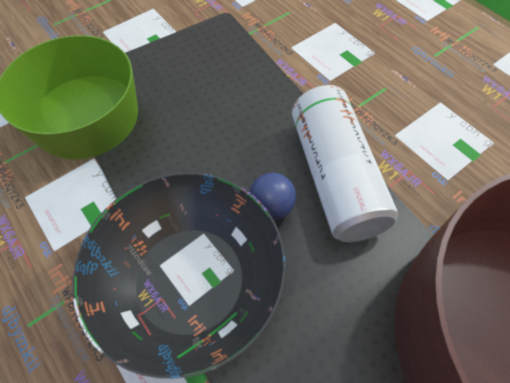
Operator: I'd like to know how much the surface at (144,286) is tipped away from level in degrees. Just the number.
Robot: 0
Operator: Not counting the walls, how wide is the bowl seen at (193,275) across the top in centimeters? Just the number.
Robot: 14.5
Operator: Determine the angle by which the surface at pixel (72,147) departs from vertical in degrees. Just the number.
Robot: 9
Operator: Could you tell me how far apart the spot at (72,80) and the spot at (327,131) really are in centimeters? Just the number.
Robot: 28.1
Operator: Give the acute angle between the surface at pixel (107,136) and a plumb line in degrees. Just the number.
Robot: 10
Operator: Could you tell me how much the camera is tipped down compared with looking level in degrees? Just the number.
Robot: 61
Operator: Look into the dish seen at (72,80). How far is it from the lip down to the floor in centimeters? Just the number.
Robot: 4.6
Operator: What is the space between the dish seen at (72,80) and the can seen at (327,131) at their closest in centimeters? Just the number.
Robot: 15.0
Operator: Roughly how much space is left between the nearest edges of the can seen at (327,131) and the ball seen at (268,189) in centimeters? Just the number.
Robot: 1.9
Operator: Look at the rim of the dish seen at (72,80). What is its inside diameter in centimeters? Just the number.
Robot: 11.9
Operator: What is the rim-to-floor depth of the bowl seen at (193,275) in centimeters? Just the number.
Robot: 4.1
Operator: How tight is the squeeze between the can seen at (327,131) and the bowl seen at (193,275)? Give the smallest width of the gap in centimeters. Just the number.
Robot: 4.7
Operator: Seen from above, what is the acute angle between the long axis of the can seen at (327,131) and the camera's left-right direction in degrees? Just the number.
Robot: 78
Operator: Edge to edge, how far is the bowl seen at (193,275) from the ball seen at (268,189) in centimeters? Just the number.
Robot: 0.9
